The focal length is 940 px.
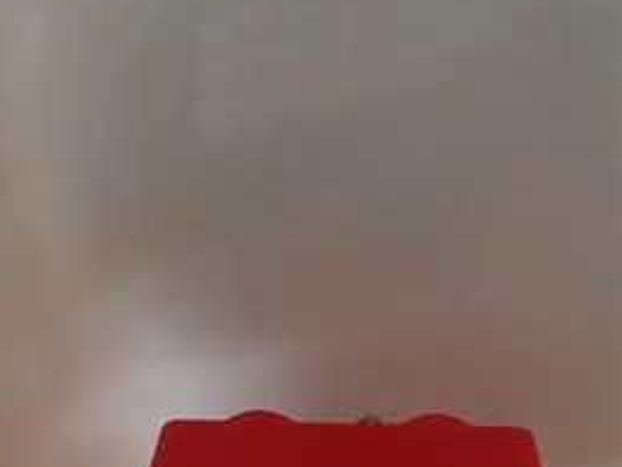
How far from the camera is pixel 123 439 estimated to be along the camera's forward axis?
0.115 meters

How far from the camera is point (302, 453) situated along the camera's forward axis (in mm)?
82

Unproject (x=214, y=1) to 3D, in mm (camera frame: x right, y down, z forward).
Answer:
(-11, -25, 104)

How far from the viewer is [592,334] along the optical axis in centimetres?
10.2

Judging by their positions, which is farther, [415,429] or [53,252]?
[53,252]

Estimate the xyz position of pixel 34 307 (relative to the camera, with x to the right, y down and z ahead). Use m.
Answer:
(-0.035, 0.009, 0.118)

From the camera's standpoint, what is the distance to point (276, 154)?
10.7 cm

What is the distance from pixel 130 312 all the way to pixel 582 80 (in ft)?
0.192

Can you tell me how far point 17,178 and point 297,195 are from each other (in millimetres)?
35

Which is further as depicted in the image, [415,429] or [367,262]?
[367,262]

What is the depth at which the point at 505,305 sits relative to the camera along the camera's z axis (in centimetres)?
10.4

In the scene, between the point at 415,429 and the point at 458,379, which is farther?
the point at 458,379

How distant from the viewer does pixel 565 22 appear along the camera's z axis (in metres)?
0.097

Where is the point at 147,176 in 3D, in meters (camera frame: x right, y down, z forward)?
(-0.019, -0.007, 0.110)

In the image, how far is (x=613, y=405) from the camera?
0.337ft

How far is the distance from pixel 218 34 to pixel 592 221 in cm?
4.6

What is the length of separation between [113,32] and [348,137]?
29 millimetres

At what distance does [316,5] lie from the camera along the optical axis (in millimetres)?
103

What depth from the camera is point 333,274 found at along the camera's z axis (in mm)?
109
